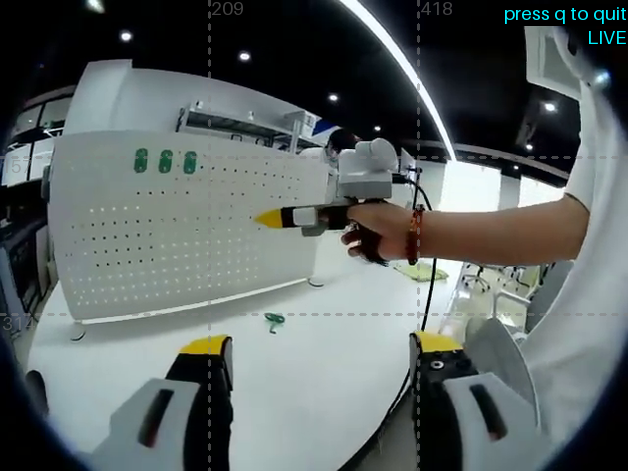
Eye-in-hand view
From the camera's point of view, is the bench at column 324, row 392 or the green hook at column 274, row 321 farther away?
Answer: the green hook
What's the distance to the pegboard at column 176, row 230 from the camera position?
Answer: 33.9 centimetres
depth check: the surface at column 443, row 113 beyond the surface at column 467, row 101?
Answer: yes
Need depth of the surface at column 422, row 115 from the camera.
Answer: 323.2 centimetres
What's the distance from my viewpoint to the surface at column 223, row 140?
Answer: 35.7 centimetres
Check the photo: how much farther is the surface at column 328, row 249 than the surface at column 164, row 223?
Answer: 72.8 centimetres
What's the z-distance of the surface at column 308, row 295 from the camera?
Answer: 56.6 centimetres
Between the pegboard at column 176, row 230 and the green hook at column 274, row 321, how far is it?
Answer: 27.6 centimetres
